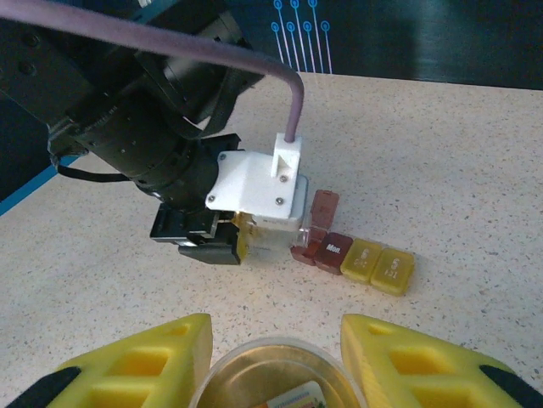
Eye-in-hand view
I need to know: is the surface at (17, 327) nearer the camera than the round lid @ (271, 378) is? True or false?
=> false
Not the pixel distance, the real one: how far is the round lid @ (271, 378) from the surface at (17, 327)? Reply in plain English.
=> The estimated distance from the surface at (17, 327) to the round lid @ (271, 378) is 0.461 metres.
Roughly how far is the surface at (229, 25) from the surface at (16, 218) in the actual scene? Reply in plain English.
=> Measured point to point, the surface at (229, 25) and the surface at (16, 218) are 0.584 metres apart.
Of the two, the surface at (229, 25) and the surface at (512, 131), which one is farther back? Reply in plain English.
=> As for the surface at (229, 25) and the surface at (512, 131), the farther away is the surface at (512, 131).
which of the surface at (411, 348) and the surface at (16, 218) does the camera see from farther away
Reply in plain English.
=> Of the surface at (411, 348) and the surface at (16, 218), the more distant from the viewpoint is the surface at (16, 218).
